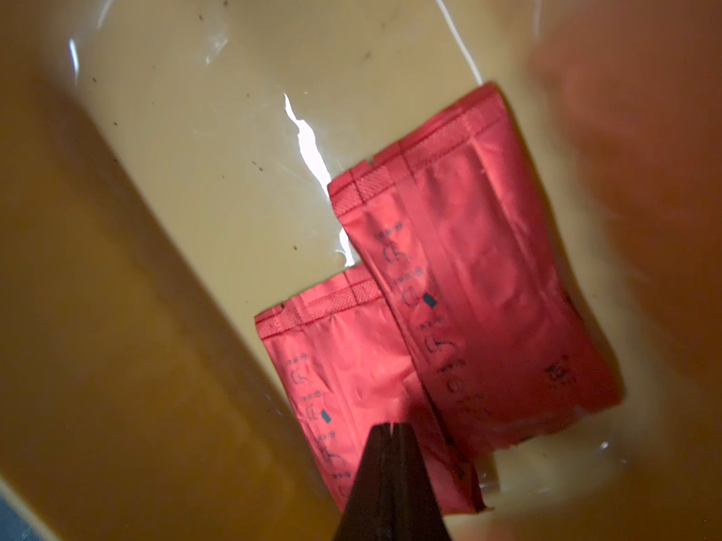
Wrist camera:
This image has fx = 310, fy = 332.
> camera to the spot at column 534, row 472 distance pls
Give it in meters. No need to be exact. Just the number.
0.11
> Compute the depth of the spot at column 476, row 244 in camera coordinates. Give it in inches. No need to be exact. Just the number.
4
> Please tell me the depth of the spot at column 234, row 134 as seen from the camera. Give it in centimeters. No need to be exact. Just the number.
11
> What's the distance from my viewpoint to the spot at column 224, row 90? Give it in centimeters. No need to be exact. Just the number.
11
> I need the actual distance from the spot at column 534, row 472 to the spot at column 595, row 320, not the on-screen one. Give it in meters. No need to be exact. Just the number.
0.06
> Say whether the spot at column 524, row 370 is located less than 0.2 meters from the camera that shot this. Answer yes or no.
yes
